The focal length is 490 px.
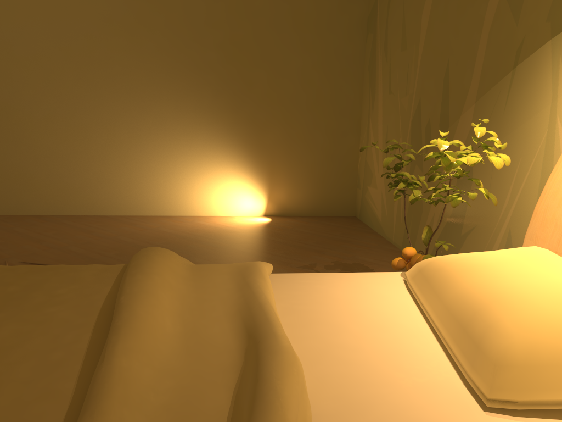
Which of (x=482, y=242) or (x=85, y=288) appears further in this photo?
(x=482, y=242)

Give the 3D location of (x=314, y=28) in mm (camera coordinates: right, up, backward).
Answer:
(293, 1612, -4300)

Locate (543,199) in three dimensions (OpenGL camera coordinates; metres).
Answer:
(0.96, 0.04, -1.77)

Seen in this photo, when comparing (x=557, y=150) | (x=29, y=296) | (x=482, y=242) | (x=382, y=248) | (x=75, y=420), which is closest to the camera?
(x=75, y=420)

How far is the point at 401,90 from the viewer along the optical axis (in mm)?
3544

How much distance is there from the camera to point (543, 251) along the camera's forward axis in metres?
1.43

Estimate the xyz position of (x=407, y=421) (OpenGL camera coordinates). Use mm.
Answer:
(235, -391, -905)

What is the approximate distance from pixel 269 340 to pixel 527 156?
1.67 m

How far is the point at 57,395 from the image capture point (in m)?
0.88

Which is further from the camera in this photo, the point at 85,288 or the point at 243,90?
the point at 243,90

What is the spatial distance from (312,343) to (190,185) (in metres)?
3.39

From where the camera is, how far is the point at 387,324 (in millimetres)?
1330

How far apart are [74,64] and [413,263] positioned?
3.41 meters

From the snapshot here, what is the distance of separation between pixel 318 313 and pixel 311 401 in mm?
441

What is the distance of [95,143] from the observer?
4.25m

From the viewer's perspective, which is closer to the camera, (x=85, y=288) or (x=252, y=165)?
(x=85, y=288)

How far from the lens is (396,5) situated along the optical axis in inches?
144

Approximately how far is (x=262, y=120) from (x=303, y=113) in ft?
1.25

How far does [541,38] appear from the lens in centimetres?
202

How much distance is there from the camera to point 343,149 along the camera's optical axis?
14.9 feet

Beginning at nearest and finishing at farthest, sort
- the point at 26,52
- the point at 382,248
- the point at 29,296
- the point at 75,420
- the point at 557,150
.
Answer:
the point at 75,420
the point at 29,296
the point at 557,150
the point at 382,248
the point at 26,52

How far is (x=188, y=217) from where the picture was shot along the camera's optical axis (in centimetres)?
441

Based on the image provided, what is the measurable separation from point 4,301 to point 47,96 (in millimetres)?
3308
